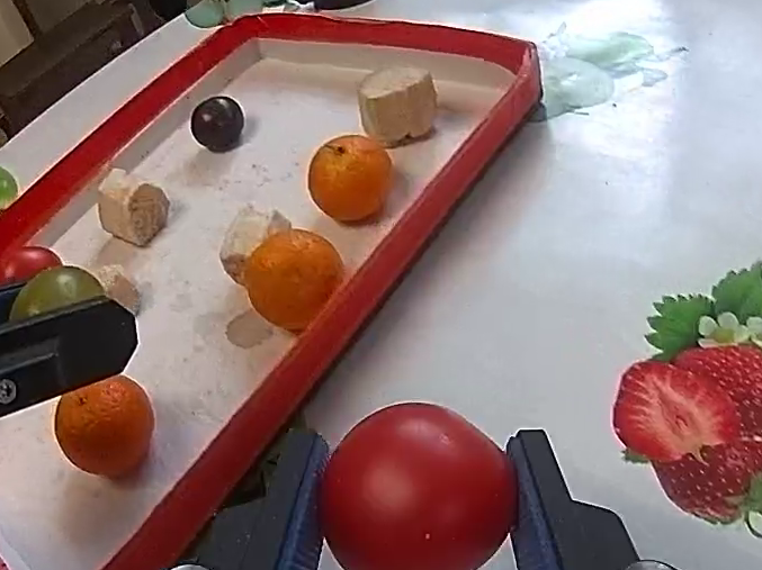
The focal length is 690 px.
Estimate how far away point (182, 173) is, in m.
0.344
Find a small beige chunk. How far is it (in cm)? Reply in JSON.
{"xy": [134, 210], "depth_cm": 30.0}
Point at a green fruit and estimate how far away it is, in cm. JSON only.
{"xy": [65, 286], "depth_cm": 15.4}
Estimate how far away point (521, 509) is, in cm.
10.9
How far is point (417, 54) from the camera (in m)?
0.346
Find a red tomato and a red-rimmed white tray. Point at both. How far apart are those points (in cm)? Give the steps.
Red tomato: at (415, 494), depth ≈ 10.4 cm
Red-rimmed white tray: at (65, 540), depth ≈ 20.9 cm
Gap in the image plane ≈ 13.7 cm
Depth gap = 20.9 − 10.4 = 10.5 cm
Distance = √(gap in the image plane² + depth gap²) = √(13.7² + 10.5²) = 17.3 cm
